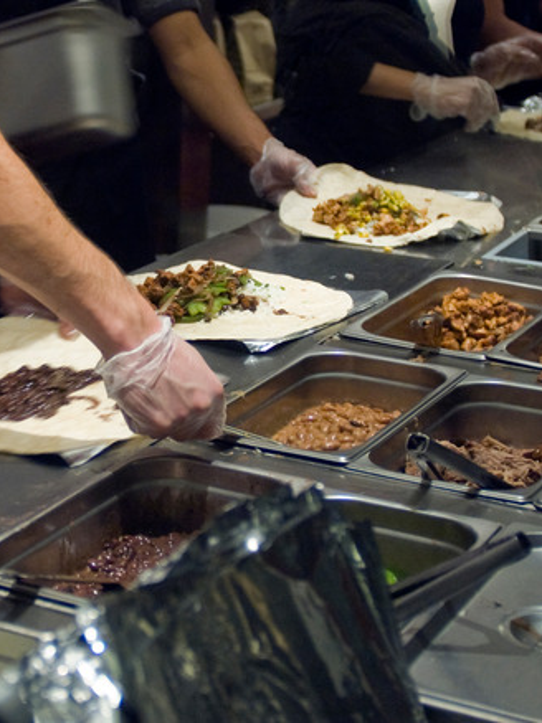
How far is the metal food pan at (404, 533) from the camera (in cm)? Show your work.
Opposite edges: (329, 497), (499, 529)
Real size ≈ 24.4 cm
Size in pixels = √((499 − 329)² + (529 − 497)²) = 173 px
Focal length ≈ 1080 px
Depth = focal length × real size ÷ size in pixels = 1080 × 24.4 ÷ 173 = 152.3 cm
